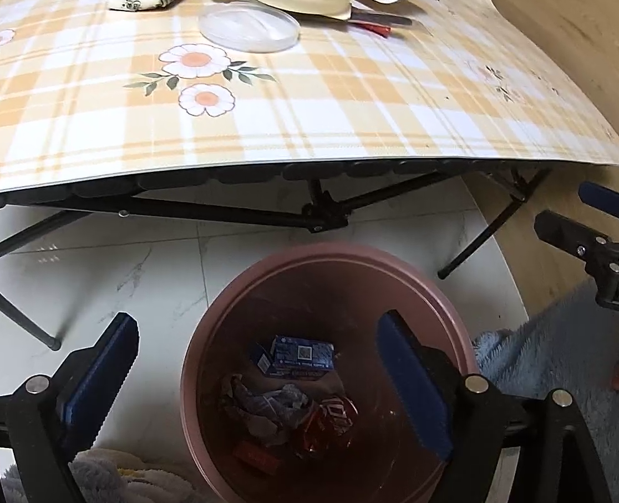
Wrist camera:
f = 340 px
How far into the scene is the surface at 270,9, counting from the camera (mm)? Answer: Around 196mm.
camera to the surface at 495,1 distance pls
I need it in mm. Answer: Approximately 618mm.
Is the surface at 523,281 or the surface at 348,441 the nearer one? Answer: The surface at 348,441 is in front.
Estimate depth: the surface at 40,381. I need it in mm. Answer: It's roughly 60mm from the lens.
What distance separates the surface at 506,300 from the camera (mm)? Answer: Maybe 801mm.
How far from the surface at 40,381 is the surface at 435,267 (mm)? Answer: About 808mm, straight-line.
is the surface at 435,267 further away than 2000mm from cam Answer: Nope
